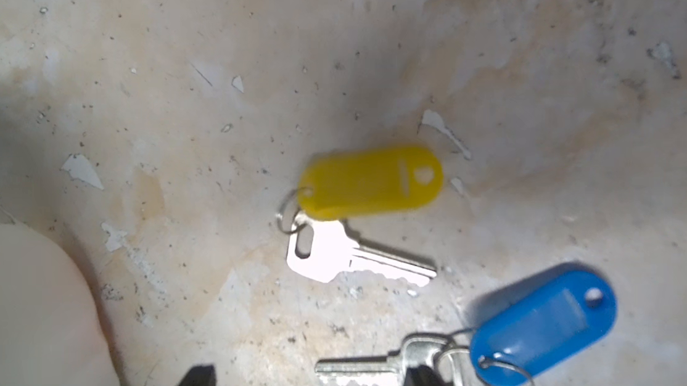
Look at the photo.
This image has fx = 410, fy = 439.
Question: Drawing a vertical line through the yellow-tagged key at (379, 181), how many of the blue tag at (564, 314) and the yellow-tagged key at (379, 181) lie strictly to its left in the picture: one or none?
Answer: none

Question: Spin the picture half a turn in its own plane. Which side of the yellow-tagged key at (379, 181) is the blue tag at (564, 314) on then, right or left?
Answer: left

